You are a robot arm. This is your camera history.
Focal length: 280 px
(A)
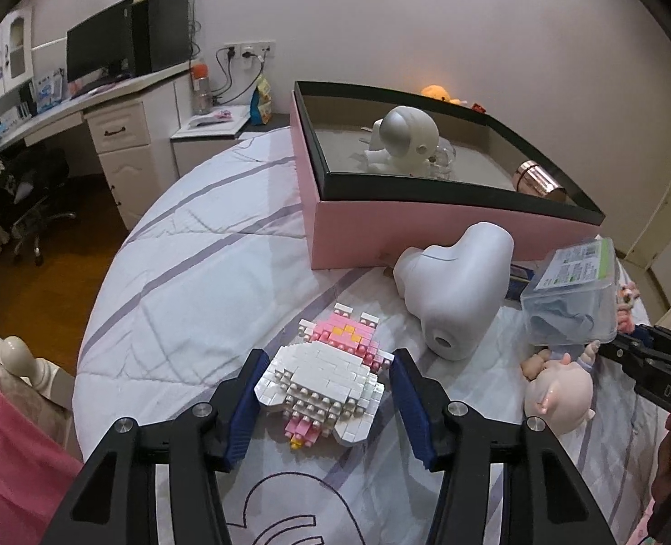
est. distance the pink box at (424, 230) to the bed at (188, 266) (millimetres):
135
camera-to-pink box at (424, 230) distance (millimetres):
149
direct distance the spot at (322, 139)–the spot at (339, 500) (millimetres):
299
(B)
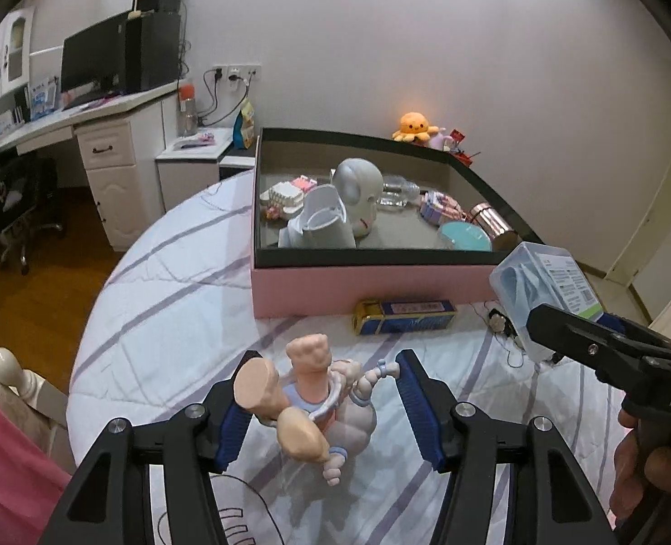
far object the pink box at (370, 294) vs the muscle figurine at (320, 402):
pink box
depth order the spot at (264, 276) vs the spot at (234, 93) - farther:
spot at (234, 93)
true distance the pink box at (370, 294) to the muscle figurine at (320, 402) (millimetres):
110
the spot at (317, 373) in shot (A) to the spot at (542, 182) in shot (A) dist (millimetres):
288
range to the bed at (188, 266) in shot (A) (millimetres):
144
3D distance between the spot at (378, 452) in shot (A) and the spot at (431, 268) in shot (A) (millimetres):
83
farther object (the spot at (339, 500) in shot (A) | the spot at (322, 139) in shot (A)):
spot at (322, 139) in shot (A)
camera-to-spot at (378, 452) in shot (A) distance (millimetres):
95
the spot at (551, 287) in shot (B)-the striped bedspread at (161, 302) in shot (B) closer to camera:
spot at (551, 287) in shot (B)
